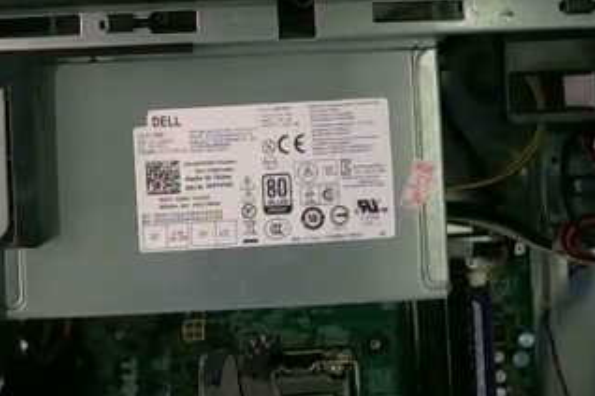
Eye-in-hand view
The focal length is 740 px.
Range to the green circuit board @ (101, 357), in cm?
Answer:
The green circuit board @ (101, 357) sits about 35.8 centimetres away.
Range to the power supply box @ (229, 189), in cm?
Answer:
The power supply box @ (229, 189) sits about 22.2 centimetres away.
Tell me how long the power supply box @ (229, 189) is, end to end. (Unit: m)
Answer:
My estimate is 0.107 metres.
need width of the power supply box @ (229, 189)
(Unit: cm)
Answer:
Something like 7.5 centimetres.
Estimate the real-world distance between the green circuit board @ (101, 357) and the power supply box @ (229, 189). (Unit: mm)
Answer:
They're about 177 millimetres apart.
